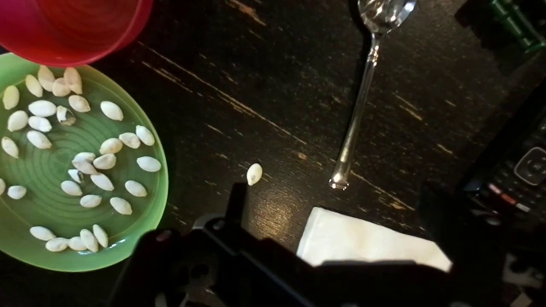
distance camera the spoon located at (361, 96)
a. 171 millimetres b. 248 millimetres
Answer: b
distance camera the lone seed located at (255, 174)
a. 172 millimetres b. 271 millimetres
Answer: b
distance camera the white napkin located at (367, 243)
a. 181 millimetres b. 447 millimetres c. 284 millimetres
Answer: c
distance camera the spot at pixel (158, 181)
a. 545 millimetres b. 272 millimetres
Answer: b
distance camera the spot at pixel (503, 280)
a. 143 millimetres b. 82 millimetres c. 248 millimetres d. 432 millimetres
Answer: b
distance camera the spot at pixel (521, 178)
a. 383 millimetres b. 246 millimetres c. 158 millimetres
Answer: b
